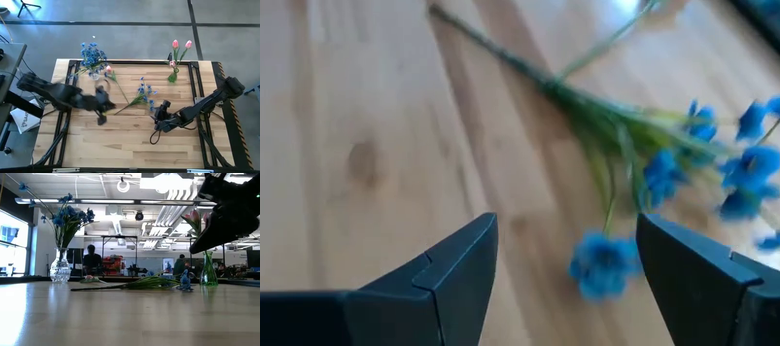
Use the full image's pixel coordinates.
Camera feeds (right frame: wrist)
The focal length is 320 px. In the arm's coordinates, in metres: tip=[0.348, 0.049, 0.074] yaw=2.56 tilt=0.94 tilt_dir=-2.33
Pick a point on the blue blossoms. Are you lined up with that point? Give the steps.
Blue blossoms: at (663, 163)
Going straight down, the gripper lands at: (527, 282)
Offset right in the picture ~ 0.086 m
Offset up in the picture ~ 0.075 m
Picture right, in the arm's axes = (cos(yaw), sin(yaw)) = (cos(2.56), sin(2.56)) = (-0.836, 0.549)
Picture up, in the arm's axes = (-sin(yaw), cos(yaw)) = (-0.549, -0.836)
Move = offset right * picture right + offset up * picture up = 0.086 * (-0.836, 0.549) + 0.075 * (-0.549, -0.836) = (-0.113, -0.015) m
New position = tip + move = (0.348, 0.049) + (-0.113, -0.015) = (0.235, 0.034) m
Distance to move = sqrt((-0.113)**2 + (-0.015)**2) = 0.114 m
Lined up (within 0.02 m)? 0.114 >= 0.02, so no
